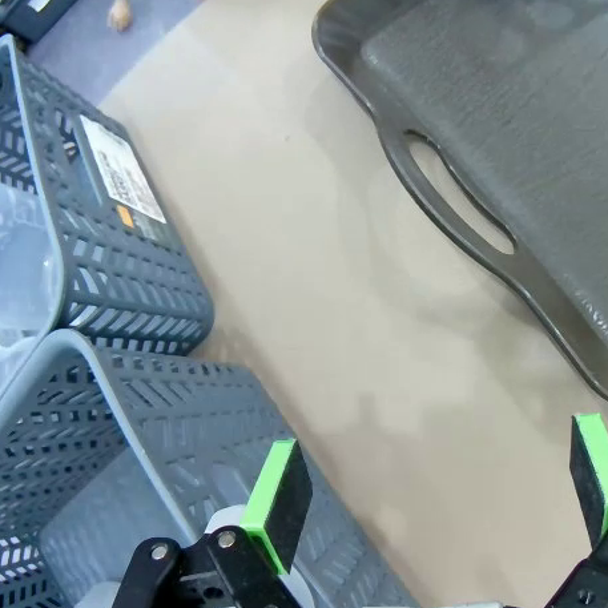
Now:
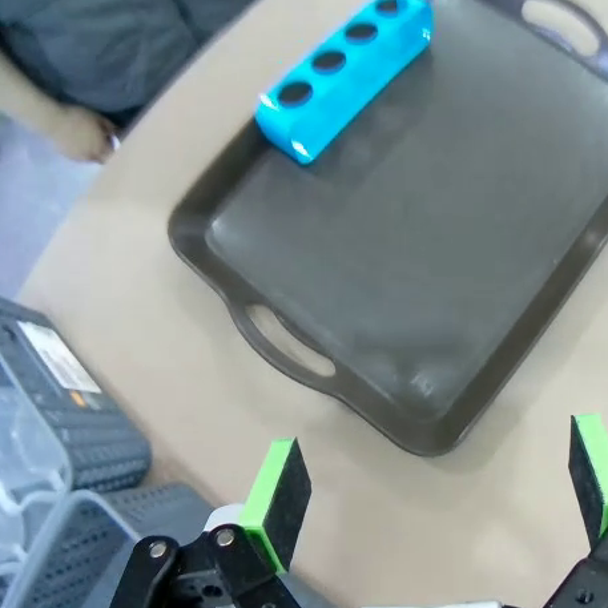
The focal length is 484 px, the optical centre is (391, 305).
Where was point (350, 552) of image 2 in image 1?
[458, 527]
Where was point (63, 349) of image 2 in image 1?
[131, 163]
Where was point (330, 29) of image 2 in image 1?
out of view
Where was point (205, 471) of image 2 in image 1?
[281, 360]
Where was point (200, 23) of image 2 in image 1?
out of view
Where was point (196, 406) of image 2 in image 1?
[292, 265]
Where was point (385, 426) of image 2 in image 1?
[575, 349]
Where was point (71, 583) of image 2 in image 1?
[51, 469]
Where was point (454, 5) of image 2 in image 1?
out of view
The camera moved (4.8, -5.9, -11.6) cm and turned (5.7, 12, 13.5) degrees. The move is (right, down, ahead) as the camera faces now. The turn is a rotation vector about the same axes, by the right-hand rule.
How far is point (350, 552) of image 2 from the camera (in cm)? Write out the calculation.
In image 1: (458, 527)
Lens distortion: too large to triangulate
Depth by eye ≈ 34.5 cm
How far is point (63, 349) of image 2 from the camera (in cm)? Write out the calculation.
In image 1: (131, 163)
Lens distortion: too large to triangulate
Depth by eye ≈ 36.1 cm
